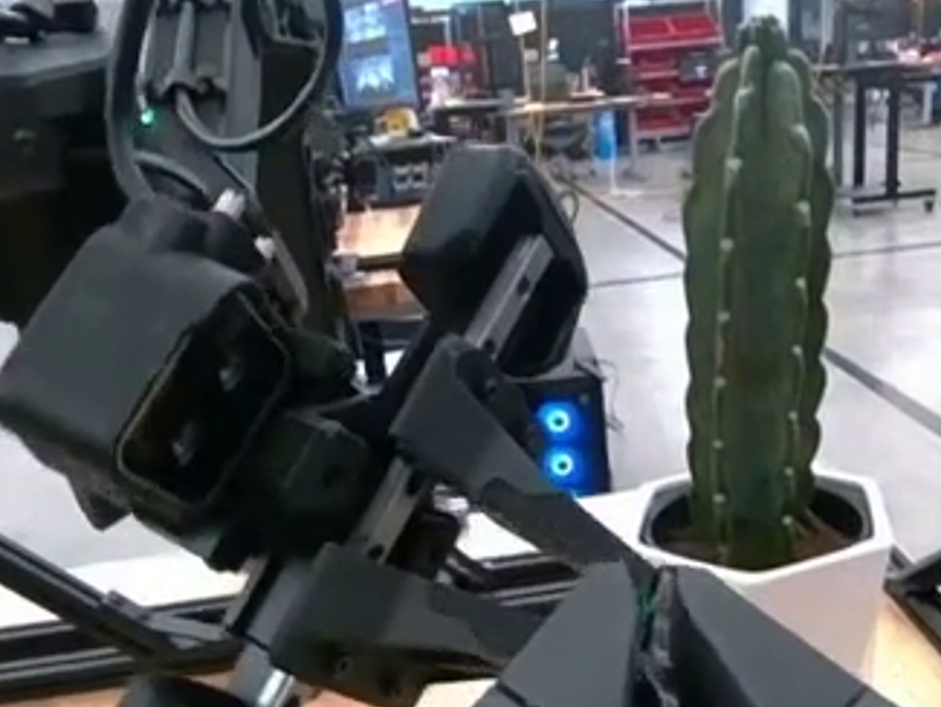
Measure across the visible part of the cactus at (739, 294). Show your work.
Physical size ≈ 6.1 cm
Endpoints: (687, 294), (823, 294)
Size in pixels = 823 - 687 = 136 px
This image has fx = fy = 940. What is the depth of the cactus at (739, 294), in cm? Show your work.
Distance = focal length * physical size / size in pixels = 940 * 6.1 / 136 = 42.2 cm
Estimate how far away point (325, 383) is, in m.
0.228
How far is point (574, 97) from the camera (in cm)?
521.4
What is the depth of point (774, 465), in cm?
45.1
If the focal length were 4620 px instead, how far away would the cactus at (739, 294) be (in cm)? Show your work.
Distance = focal length * physical size / size in pixels = 4620 * 6.1 / 136 = 207.2 cm
